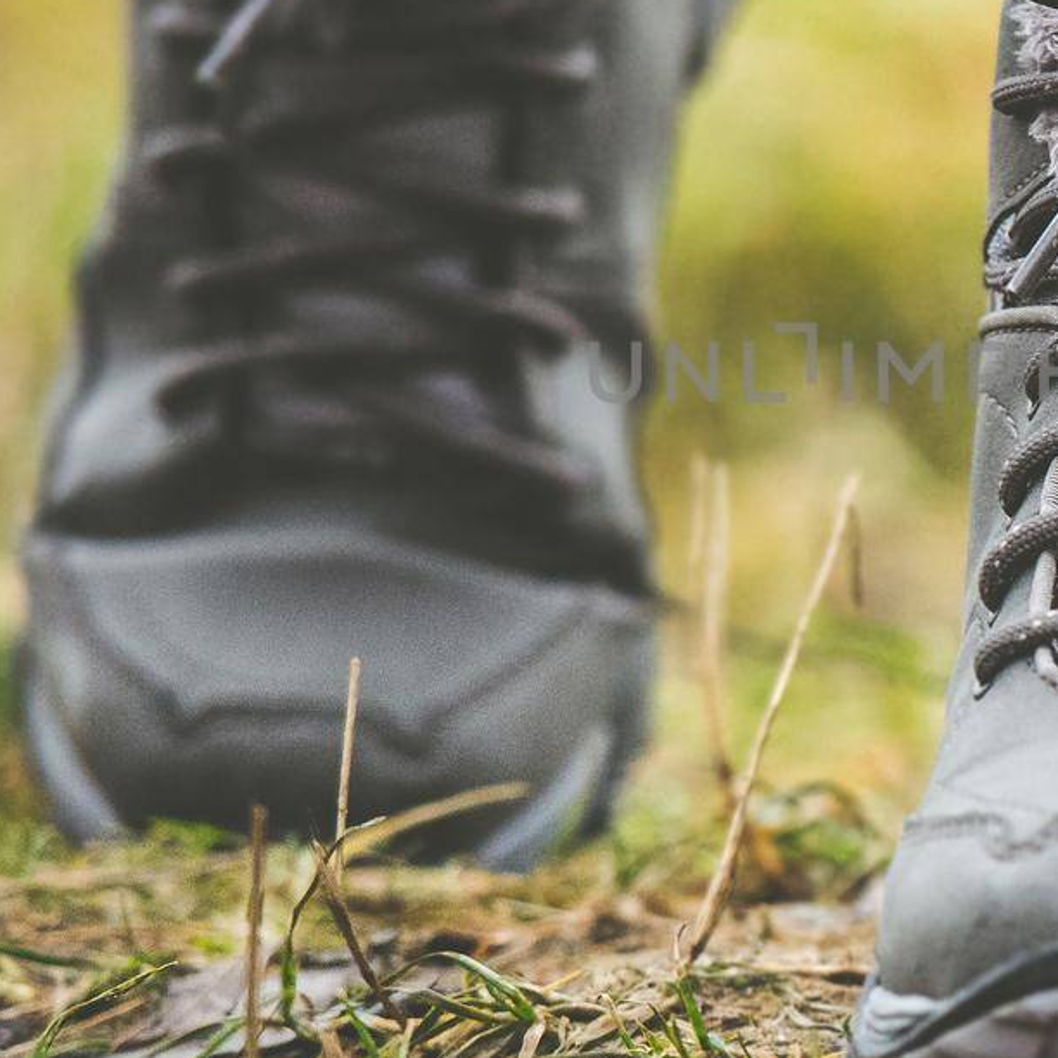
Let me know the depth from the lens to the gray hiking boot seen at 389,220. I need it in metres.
Estimated at 0.709 m.

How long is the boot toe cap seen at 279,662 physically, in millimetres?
Roughly 111 mm at its longest.

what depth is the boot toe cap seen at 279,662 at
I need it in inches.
About 26.8 in from the camera.

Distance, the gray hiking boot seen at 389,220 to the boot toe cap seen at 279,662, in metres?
~0.086 m

